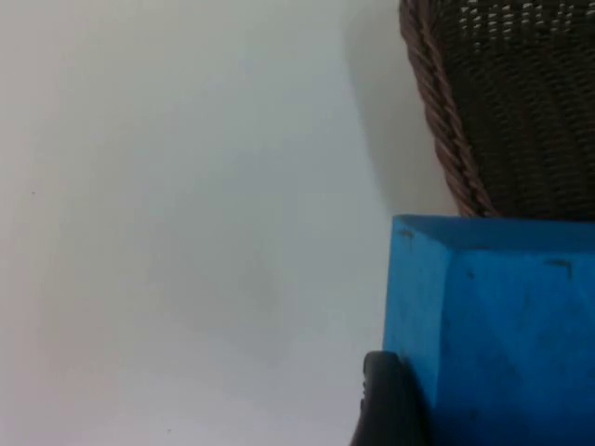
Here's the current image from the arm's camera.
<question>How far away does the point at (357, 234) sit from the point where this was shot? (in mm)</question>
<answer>about 363 millimeters</answer>
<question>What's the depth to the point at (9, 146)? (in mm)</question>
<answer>about 381 millimeters</answer>
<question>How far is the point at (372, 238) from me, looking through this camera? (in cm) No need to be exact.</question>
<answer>about 36 centimeters</answer>
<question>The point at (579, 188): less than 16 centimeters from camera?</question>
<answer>no</answer>
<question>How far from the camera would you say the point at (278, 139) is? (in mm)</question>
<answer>about 383 millimeters</answer>
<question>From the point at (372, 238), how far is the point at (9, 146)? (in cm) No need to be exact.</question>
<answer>about 25 centimeters</answer>
